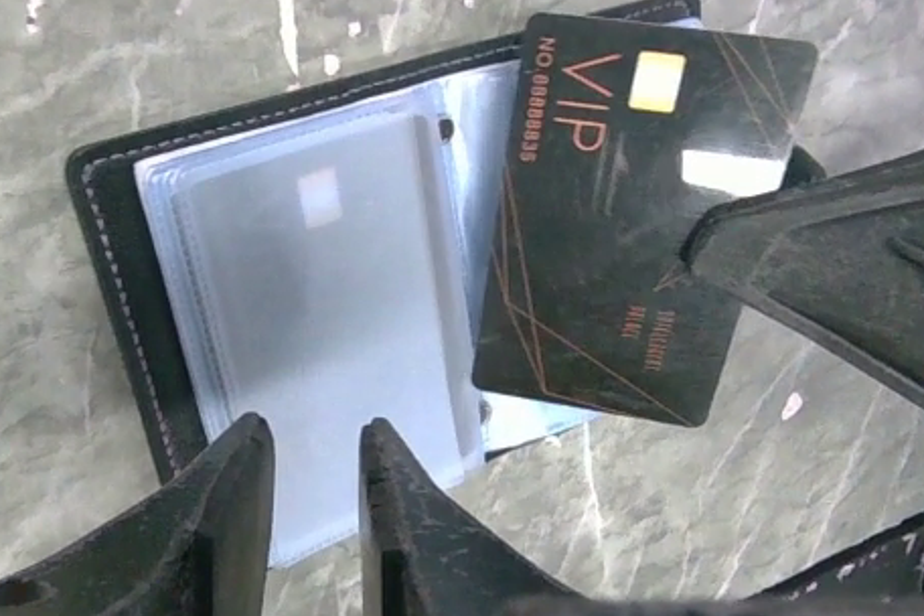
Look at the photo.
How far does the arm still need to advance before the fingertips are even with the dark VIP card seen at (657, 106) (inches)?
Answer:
~2.4 in.
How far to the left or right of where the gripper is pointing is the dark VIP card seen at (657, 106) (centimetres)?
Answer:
6.6 cm to the right.
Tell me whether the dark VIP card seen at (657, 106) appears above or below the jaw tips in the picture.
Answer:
Above.
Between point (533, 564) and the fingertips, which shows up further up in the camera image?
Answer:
The fingertips.
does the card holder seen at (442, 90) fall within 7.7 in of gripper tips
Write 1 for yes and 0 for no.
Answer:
1
